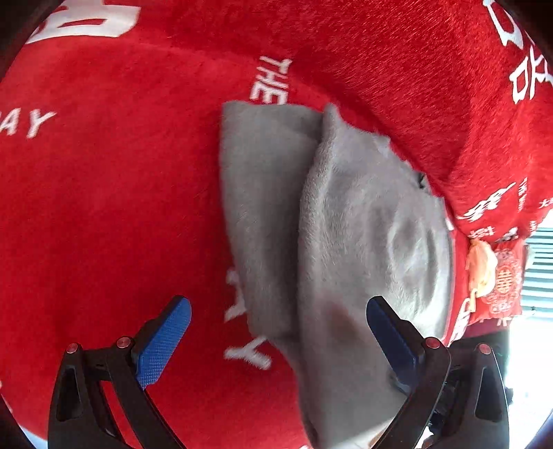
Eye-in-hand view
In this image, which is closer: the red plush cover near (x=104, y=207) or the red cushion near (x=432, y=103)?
the red plush cover
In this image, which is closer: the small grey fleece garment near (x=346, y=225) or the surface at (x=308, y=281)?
the surface at (x=308, y=281)
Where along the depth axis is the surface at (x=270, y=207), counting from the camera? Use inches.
5 in
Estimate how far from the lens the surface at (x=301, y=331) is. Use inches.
5 in
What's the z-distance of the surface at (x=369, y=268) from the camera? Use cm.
16 cm
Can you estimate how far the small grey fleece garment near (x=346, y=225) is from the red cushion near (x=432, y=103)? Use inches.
7 in
